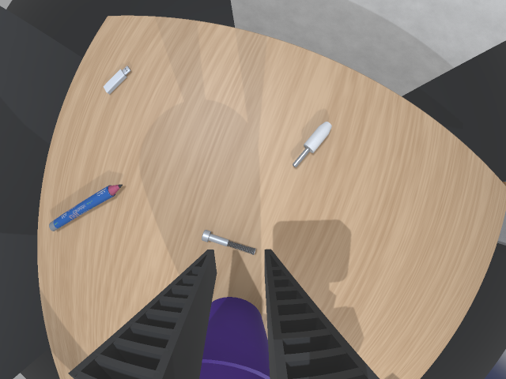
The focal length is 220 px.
L/R offset from the fingertips to the plug at column 314, row 141:
right by 0.054 m
the surface at column 291, row 132 left/right from fingers:
right by 0.038 m
sideways move to the cup:
left by 0.003 m
the plug at column 116, row 80 left-right relation to gripper:
left
shift to point the fingers at the pen:
left by 0.151 m / up by 0.015 m
